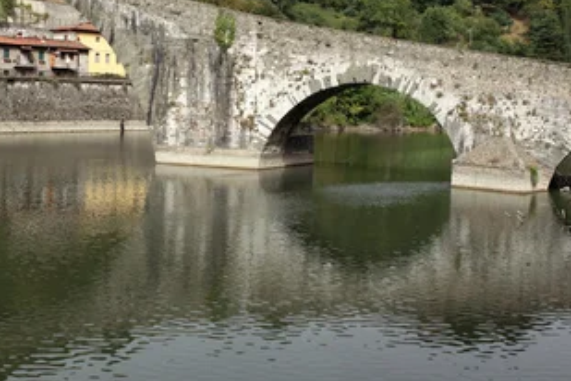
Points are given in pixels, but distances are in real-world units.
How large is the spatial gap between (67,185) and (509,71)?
13.3 metres

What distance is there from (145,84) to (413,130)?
35547mm

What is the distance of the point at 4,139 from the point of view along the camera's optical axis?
45.1 meters

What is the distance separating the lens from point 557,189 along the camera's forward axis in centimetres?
2944

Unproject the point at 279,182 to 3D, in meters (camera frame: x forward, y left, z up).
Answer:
(29.21, 0.18, 0.27)

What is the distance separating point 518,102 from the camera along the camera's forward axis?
87.9 feet

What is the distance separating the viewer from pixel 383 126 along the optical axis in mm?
63162

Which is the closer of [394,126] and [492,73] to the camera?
[492,73]

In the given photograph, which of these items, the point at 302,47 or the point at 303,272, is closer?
the point at 303,272

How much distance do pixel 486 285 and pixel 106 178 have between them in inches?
639

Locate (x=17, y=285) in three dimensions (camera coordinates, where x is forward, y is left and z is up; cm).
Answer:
(1465, 428, -152)

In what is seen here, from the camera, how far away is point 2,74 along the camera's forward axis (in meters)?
48.7

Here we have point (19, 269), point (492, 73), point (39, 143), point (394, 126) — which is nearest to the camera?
point (19, 269)

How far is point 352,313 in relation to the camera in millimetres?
14027

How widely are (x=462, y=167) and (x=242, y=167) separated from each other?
24.1 ft

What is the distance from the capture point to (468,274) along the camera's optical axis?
1708 cm

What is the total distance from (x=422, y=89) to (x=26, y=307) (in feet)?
56.3

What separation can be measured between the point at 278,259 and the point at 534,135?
12052mm

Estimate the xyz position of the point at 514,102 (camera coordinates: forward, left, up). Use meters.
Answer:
(26.83, -6.50, 2.52)

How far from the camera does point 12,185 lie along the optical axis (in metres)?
26.7

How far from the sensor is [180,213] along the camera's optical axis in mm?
22486

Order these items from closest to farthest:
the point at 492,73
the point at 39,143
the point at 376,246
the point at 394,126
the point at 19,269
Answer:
the point at 19,269 → the point at 376,246 → the point at 492,73 → the point at 39,143 → the point at 394,126
